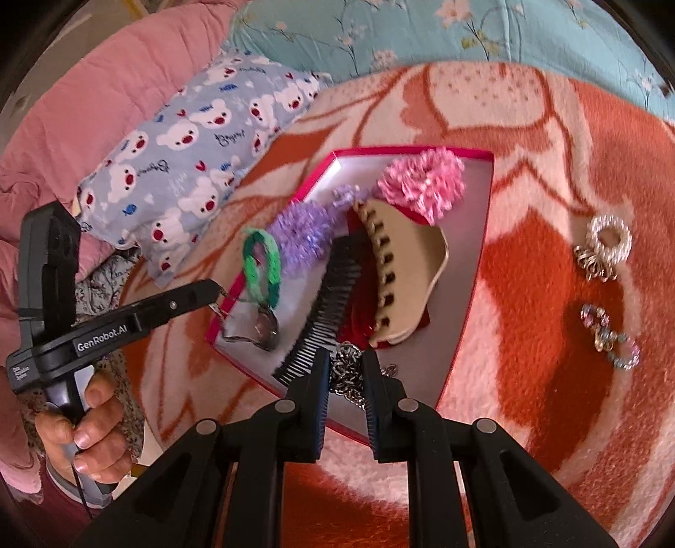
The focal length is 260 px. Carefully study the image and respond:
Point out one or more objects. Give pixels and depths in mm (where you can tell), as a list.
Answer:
- green braided band (262, 269)
- shiny metal hair clip (264, 329): 230 mm
- silver chain (347, 371)
- pink-rimmed box (476, 261)
- pink scrunchie (424, 183): 208 mm
- black comb (327, 307): 208 mm

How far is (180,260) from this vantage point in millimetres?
387

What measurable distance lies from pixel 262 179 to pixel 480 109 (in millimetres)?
376

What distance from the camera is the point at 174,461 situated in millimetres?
48

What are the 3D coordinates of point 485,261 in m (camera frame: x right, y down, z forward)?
(0.119, -0.023, 0.193)

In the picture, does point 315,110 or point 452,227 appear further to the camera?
point 315,110

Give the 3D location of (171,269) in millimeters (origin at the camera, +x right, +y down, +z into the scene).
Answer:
(-297, -34, 379)

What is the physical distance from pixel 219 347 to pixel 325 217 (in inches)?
6.51

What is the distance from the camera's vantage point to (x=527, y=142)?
22.7cm

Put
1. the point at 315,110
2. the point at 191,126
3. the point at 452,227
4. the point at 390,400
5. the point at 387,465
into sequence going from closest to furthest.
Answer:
the point at 390,400
the point at 387,465
the point at 452,227
the point at 191,126
the point at 315,110

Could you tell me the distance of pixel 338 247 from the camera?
21.8cm

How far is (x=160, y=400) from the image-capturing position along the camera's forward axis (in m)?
0.239

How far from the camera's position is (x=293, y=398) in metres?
0.086

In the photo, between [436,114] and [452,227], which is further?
[436,114]

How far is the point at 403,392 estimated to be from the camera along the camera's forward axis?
0.088 m

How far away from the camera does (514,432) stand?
0.127 metres

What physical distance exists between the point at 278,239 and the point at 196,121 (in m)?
0.320

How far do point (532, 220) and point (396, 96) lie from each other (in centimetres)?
31.8
